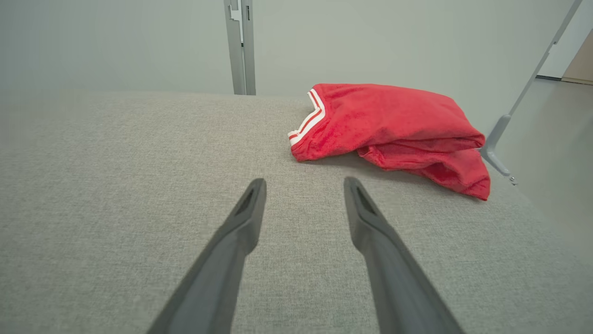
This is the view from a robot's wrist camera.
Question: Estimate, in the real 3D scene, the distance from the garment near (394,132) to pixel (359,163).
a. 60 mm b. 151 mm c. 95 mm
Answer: a

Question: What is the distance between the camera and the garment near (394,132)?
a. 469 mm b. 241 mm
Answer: b

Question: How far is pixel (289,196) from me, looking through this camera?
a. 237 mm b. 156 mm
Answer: a

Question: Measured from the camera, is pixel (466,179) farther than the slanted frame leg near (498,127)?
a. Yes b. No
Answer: b

